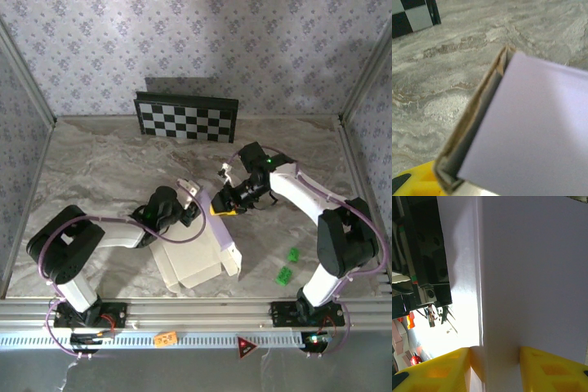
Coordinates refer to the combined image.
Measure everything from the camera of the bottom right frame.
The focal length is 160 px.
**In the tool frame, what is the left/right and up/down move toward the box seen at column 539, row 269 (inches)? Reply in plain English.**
Roughly 1.0 inches right and 1.7 inches up.

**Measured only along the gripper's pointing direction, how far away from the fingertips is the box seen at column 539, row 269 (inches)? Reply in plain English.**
Estimated 1.0 inches.

